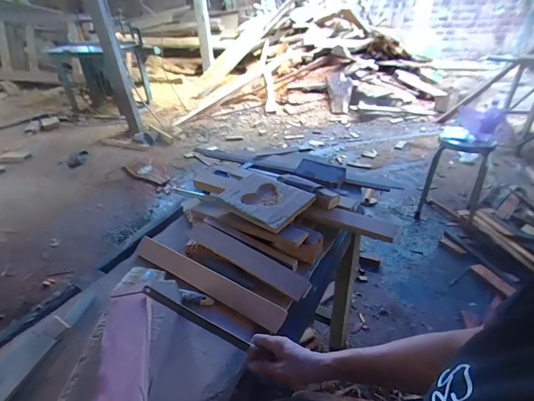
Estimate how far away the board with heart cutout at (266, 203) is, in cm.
82.6
